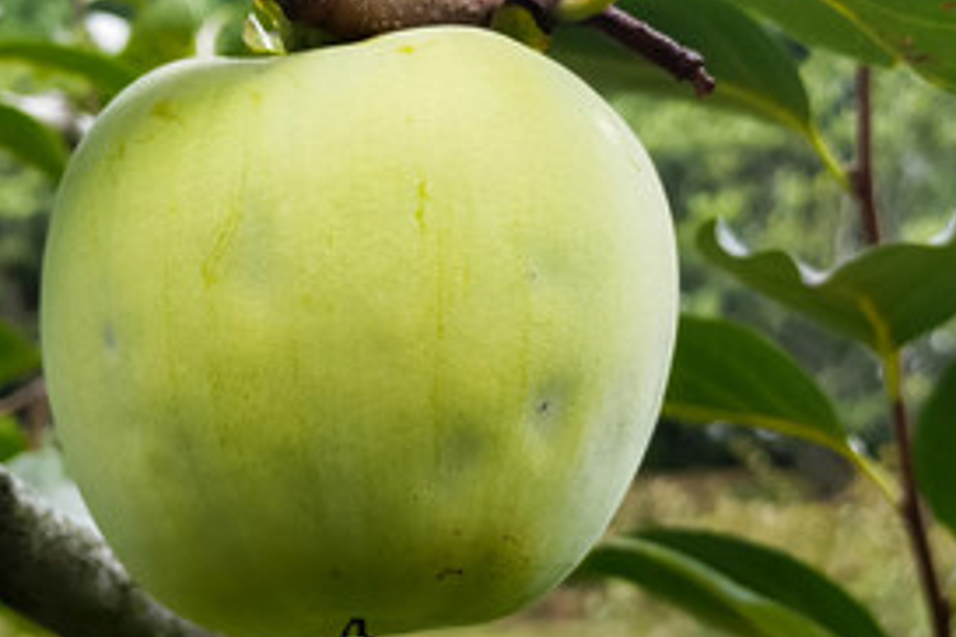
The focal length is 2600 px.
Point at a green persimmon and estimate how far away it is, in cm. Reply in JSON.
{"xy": [358, 330], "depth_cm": 28.2}
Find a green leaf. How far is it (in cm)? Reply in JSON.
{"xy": [940, 15], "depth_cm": 36.7}
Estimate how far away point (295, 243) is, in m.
0.283
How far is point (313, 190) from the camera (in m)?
0.285
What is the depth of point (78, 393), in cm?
30.3
